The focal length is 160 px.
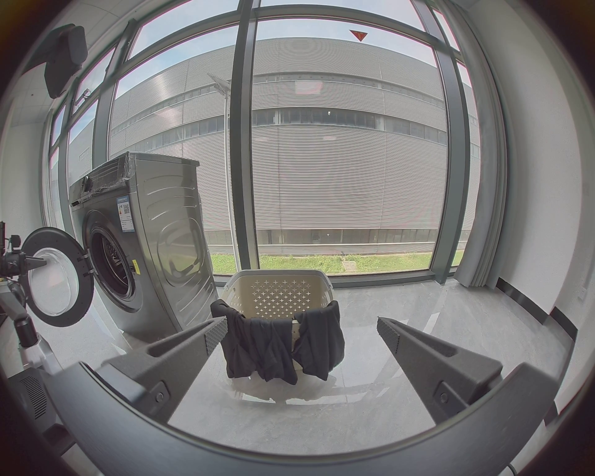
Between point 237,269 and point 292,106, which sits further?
point 237,269

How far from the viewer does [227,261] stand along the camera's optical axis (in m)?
1.128

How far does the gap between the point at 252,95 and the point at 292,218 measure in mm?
822

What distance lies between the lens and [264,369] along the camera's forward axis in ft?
1.407

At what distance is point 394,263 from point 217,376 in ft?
4.326

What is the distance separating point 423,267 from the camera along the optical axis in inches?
45.71

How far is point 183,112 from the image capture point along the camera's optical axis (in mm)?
763

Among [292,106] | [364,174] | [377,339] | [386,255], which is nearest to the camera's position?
[377,339]

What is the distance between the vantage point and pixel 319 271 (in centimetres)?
65.3

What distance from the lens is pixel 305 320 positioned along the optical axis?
1.402ft

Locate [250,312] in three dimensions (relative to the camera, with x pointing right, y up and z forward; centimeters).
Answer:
(-21.9, -34.9, 70.4)

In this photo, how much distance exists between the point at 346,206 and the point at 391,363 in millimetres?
888

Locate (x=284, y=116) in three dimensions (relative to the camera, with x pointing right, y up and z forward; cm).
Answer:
(-7.6, 71.1, 80.0)

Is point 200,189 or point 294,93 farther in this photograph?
point 200,189

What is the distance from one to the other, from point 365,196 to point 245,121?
0.846m

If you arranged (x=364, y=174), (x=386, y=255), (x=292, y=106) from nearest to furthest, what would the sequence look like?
(x=292, y=106) < (x=364, y=174) < (x=386, y=255)

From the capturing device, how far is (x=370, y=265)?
3.753 feet

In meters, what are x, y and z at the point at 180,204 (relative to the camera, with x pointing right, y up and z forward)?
(-0.482, 0.138, 0.570)

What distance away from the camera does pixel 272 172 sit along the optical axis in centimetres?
92.9

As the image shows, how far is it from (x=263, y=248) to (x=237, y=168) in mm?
543

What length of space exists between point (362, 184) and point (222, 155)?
0.884m

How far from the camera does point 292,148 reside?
2.868ft

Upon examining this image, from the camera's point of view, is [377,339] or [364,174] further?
[364,174]
